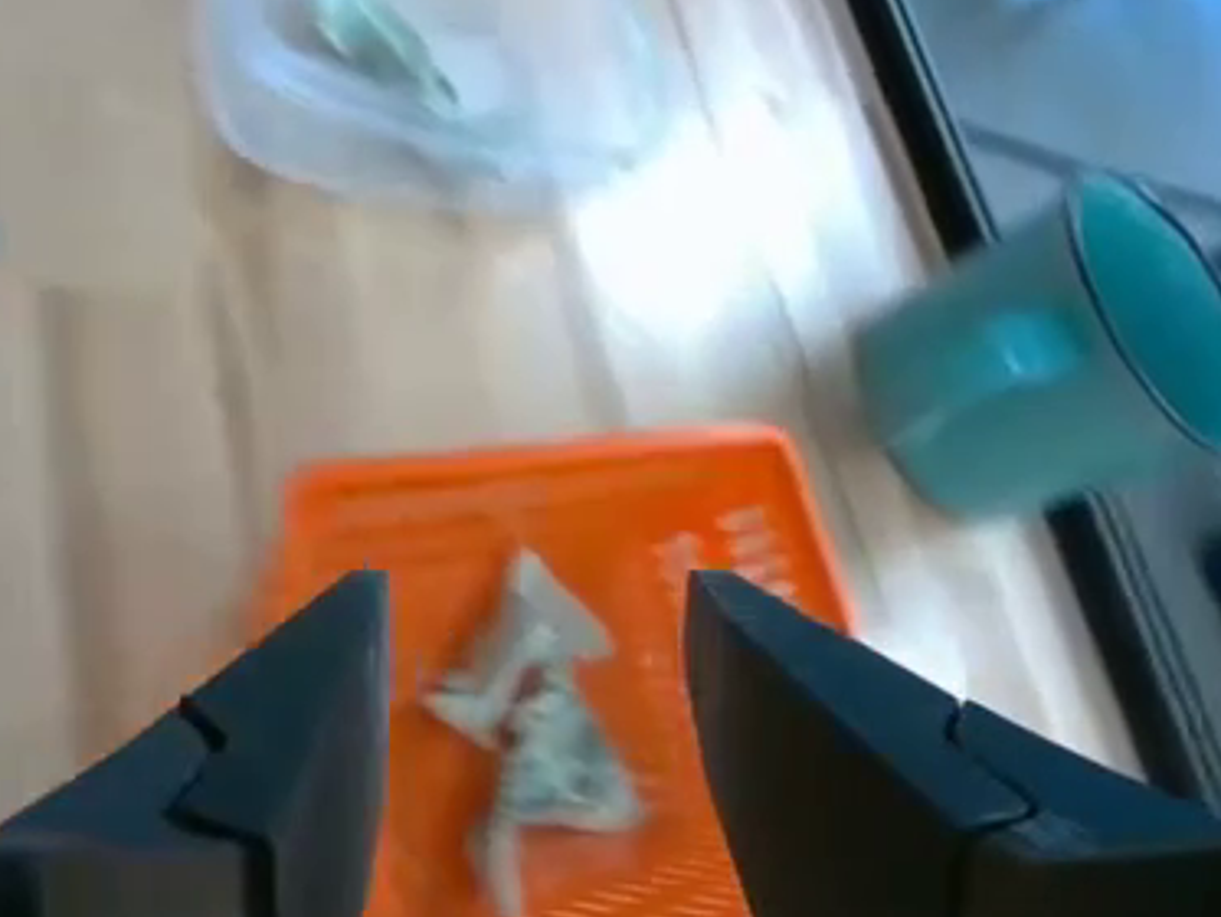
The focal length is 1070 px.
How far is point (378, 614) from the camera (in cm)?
9.4
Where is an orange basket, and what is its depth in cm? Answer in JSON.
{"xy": [633, 505], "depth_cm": 29.6}
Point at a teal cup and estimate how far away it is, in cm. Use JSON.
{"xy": [1062, 365], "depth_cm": 34.1}
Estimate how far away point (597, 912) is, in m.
0.253
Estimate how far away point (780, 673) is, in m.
0.086
